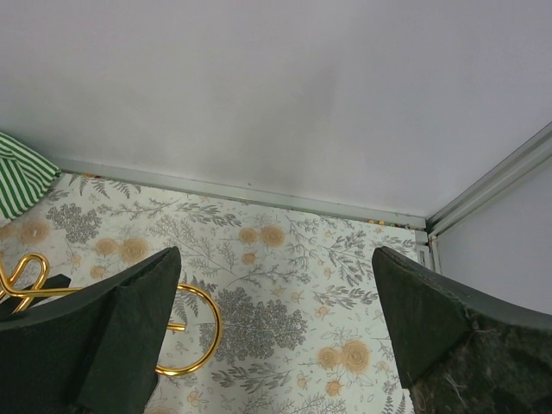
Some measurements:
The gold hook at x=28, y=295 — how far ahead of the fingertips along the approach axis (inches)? The gold hook at x=28, y=295: 0.3 inches.
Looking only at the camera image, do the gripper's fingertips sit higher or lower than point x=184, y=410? In the camera image, the gripper's fingertips appear higher than point x=184, y=410.
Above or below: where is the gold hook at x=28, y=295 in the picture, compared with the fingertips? The gold hook at x=28, y=295 appears below the fingertips in the picture.
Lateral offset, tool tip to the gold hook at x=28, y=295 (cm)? 15.0 centimeters left or so.
